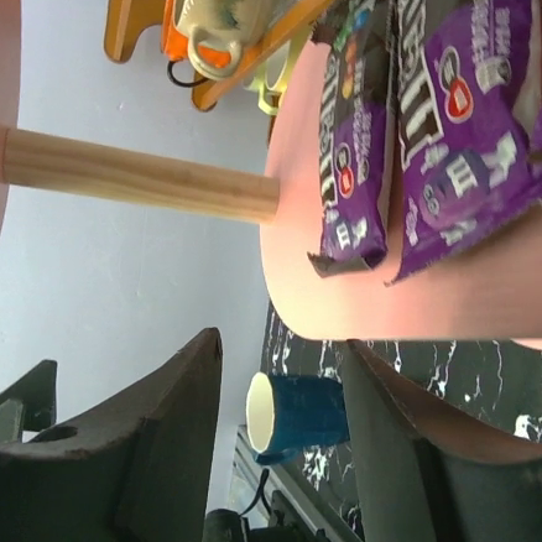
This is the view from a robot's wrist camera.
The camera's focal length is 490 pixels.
How much more must the gripper move forward for its fingers to be level with the purple bag near column 468, row 31? (in centimetres) Answer in a sentence.
To be level with the purple bag near column 468, row 31, the gripper must still advance 5.0 cm.

How much more must the gripper move forward for its fingers to be level with the rounded beige mug near column 220, row 16? (in centimetres) Answer in a sentence.
To be level with the rounded beige mug near column 220, row 16, the gripper must still advance 39.5 cm.

How much more must the gripper move forward for its fingers to be level with the dark blue mug near column 295, row 412? (in centimetres) Answer in a sentence.
To be level with the dark blue mug near column 295, row 412, the gripper must still advance 13.2 cm.

To get my fingers lined up with the purple bag near column 468, row 31, which way and how far do I move sideways? (in centimetres) Answer in a sentence.
The TCP must translate sideways to align with the purple bag near column 468, row 31, by 5.1 cm to the right.

how far is the dark blue mug near column 295, row 412 off the gripper centerline, left or right? (in centimetres) Answer in a sentence.
Measured left/right from the fingertips, the dark blue mug near column 295, row 412 sits 1.5 cm to the right.

